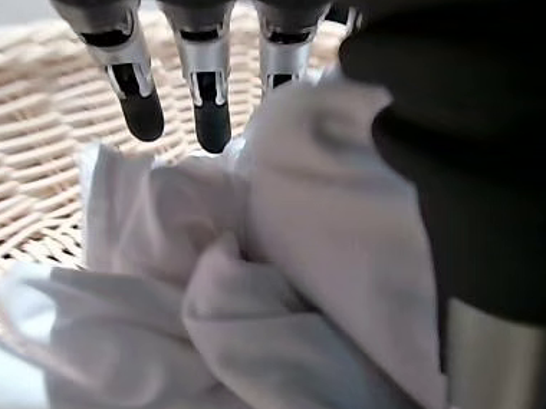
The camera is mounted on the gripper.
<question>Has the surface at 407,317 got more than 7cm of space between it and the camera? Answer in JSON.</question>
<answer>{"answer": true}</answer>
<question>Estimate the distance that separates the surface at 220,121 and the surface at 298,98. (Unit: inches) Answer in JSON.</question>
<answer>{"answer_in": 1.5}</answer>
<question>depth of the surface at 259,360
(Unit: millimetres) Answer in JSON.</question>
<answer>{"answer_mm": 123}</answer>
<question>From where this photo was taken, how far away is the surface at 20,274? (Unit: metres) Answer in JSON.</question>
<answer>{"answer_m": 0.162}</answer>
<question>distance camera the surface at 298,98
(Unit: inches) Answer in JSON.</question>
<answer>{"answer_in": 5.4}</answer>
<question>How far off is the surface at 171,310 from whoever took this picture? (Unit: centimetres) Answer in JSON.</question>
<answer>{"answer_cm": 14.6}</answer>
